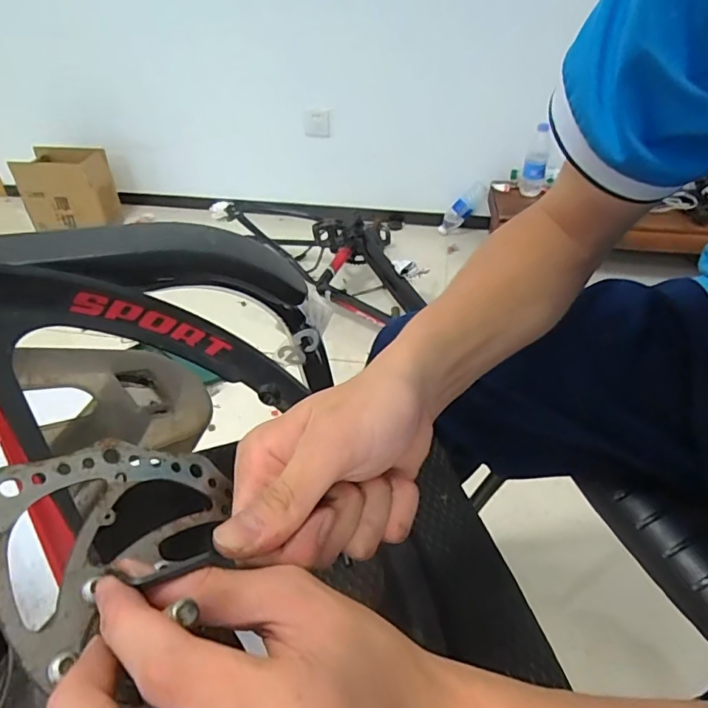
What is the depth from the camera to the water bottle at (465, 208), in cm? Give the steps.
Edges: (439, 231), (486, 185)
Real size across the line of sight ≈ 22.9 cm
Size in the image = √((486 - 439)² + (231 - 185)²) = 66 px
Focal length ≈ 500 px
Distance = focal length · real size / size in the image = 500 · 22.9 / 66 = 173.5 cm
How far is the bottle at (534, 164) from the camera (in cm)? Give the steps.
Edges: (540, 122), (530, 197)
Real size across the line of sight ≈ 22.9 cm
Size in the image = √((540 - 530)² + (197 - 122)²) = 76 px
Distance = focal length · real size / size in the image = 500 · 22.9 / 76 = 150.7 cm
